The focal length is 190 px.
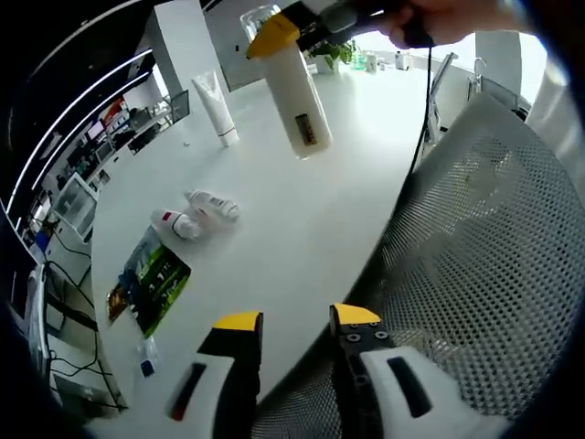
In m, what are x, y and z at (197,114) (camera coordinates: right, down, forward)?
(-0.507, -0.545, 0.797)

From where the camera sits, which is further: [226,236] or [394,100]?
[394,100]

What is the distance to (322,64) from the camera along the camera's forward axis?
0.817m

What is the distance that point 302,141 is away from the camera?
16.5cm

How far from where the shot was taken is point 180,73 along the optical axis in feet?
5.613

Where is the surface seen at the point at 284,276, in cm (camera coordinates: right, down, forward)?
(-1.1, 5.5, 18.1)

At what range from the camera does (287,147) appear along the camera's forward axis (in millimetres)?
334

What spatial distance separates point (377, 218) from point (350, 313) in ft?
0.443

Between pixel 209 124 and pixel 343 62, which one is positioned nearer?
pixel 209 124

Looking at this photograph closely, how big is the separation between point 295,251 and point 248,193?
0.123 meters

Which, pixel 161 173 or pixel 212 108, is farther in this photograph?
pixel 161 173

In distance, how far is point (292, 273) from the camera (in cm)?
18.2

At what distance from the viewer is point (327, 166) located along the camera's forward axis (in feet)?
0.907

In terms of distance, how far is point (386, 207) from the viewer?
0.689ft

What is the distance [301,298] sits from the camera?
0.539ft

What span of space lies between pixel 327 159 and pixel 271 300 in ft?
0.718

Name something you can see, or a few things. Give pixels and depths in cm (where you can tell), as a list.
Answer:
- white table (302, 228): 21.4 cm
- grey mesh chair (484, 256)
- small sachet (146, 357)
- white tube (216, 108): 32.5 cm
- green printed packet (151, 280): 20.1 cm

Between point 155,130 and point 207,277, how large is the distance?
3.026 metres
